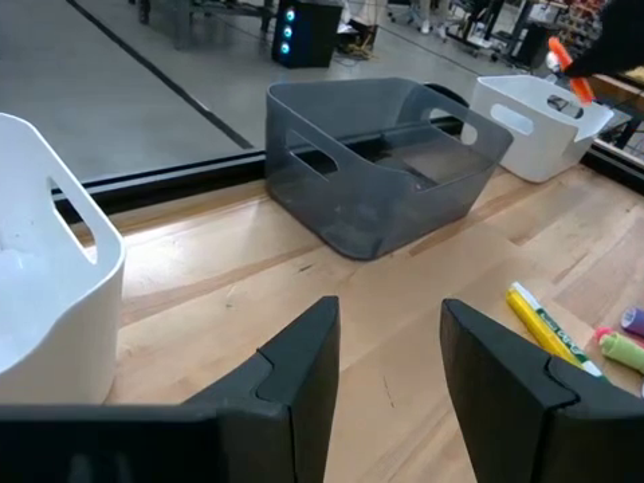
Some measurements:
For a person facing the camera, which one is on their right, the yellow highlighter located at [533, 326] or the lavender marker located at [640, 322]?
The yellow highlighter.
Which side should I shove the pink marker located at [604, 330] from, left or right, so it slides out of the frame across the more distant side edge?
Right.
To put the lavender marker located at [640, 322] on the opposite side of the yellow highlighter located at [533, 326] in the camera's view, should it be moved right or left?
Left.
